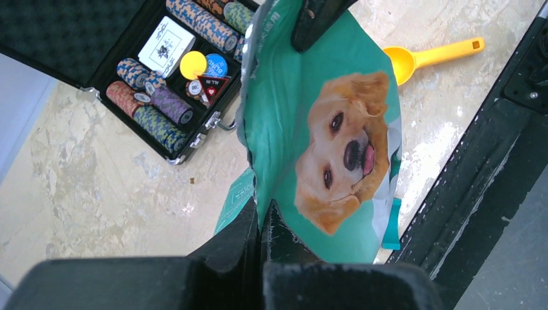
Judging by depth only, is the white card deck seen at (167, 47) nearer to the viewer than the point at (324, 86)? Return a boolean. false
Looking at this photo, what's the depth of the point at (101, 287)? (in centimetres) 3.1 centimetres
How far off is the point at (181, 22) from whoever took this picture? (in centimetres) 48.7 centimetres
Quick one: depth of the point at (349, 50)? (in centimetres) 15.7 centimetres
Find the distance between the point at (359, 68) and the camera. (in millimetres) 167 millimetres
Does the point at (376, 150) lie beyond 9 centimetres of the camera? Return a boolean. true
